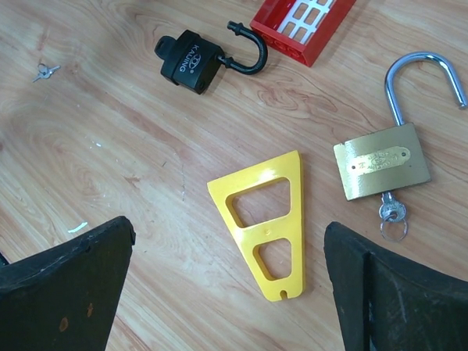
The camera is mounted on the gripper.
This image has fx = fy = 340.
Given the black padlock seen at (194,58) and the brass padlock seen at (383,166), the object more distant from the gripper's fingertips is the black padlock.
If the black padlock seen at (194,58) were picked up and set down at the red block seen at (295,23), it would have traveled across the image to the right.
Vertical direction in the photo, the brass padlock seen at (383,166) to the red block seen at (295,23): up.
